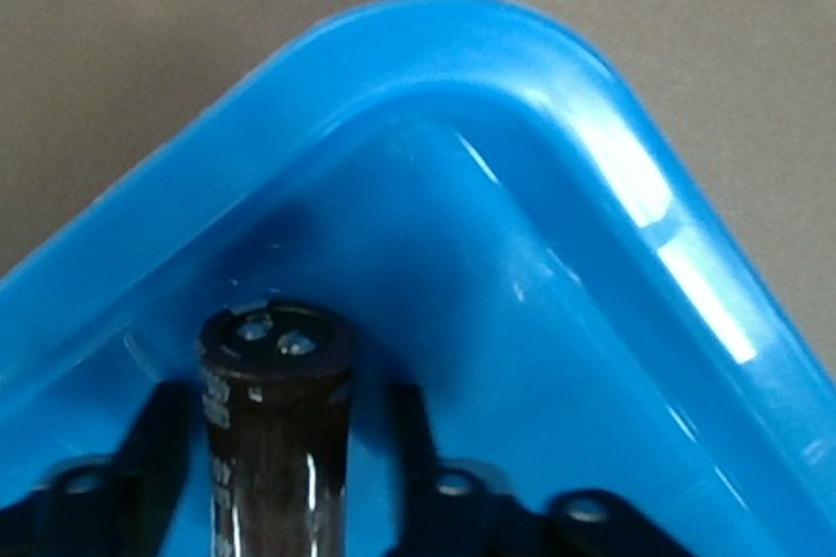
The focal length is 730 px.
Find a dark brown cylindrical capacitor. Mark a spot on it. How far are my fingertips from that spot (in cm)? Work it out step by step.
Where the fingertips would meet: at (286, 448), depth ~ 16.4 cm
Dark brown cylindrical capacitor: at (274, 357), depth ~ 12.8 cm
Forward = object depth - fingertip depth = 12.8 - 16.4 = -3.6 cm
Right of the fingertips ~ 0.0 cm
Down from the fingertips ~ -3.0 cm
Straight-line distance = sqrt(forward**2 + right**2 + down**2) = sqrt((-3.6)**2 + 0.0**2 + (-3.0)**2) = 4.7 cm
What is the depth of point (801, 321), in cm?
15.1
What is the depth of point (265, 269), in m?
0.15
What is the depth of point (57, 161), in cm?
14.4
